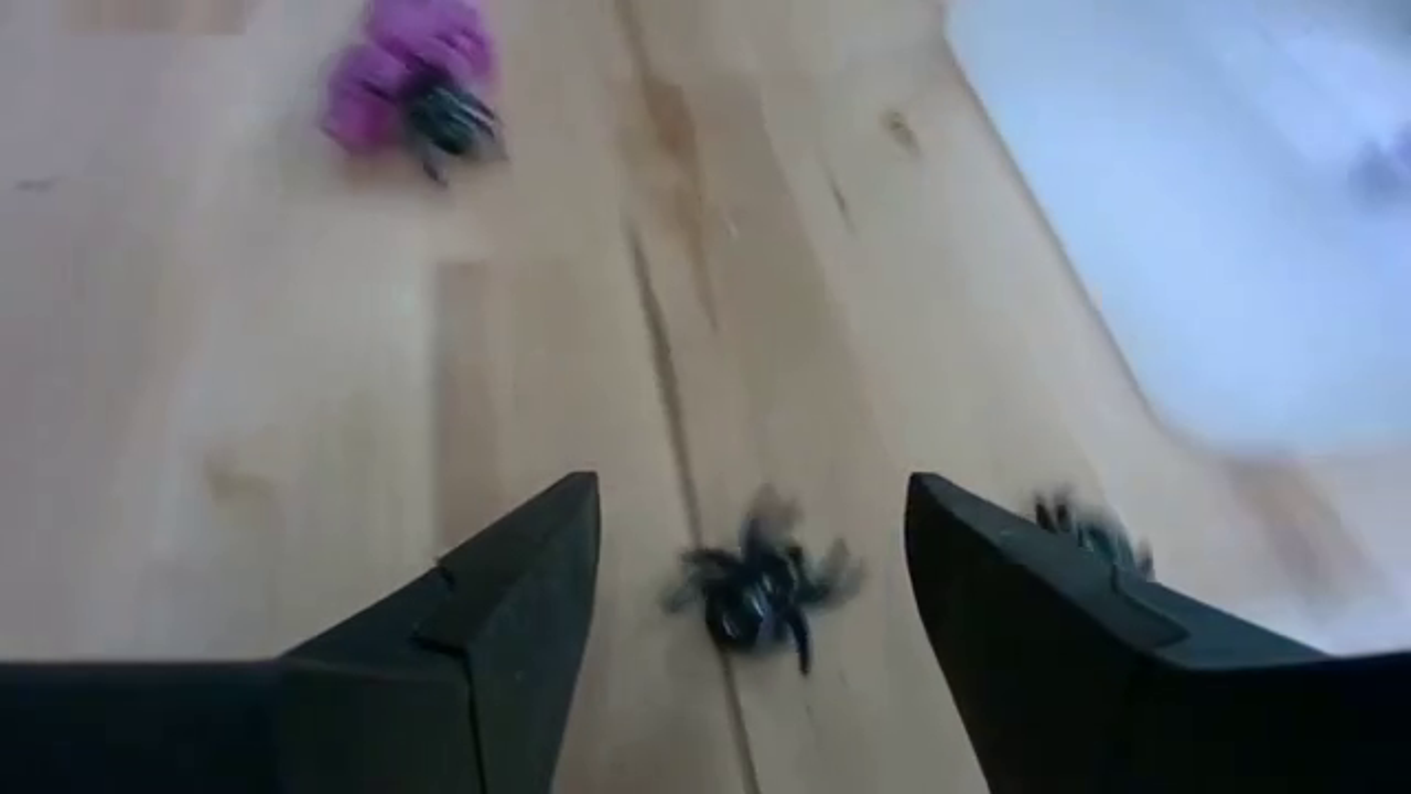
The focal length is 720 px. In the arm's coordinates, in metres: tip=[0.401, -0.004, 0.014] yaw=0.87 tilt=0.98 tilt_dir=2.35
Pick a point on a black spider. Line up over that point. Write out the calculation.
Black spider: at (761, 594)
Going straight down, the gripper lands at: (741, 569)
Error right in the picture ≈ 0.004 m
Error up in the picture ≈ -0.005 m
Picture right, in the arm's axes = (cos(yaw), sin(yaw)) = (cos(0.87), sin(0.87)) = (0.645, 0.764)
Picture up, in the arm's axes = (-sin(yaw), cos(yaw)) = (-0.764, 0.645)
Move = error right · picture right + error up · picture up = 0.004 · (0.645, 0.764) + (-0.005) · (-0.764, 0.645) = (0.006, 0.000) m
Goal = tip + move = (0.401, -0.004) + (0.006, 0.000) = (0.407, -0.004) m
Distance to move = √(0.006² + 0.000²) = 0.006 m
Lined up before the move (within 0.02 m)? 0.006 < 0.02, so yes
